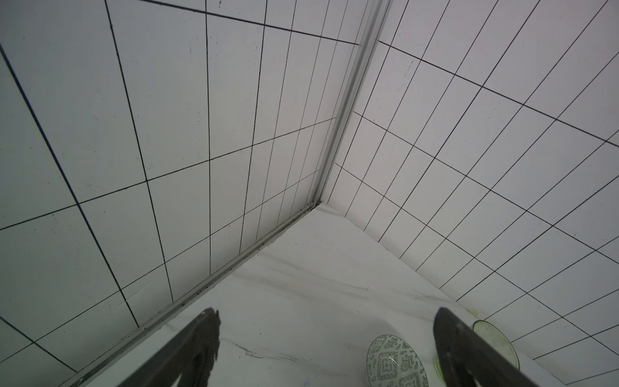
### What's the range from the camera to point 288,15? Roughly is fine.
30 cm

### Depth to point 418,266, please. Roughly is fine.
65 cm

### what is distance of point 223,39 to the camera
Roughly is fine.
24 cm

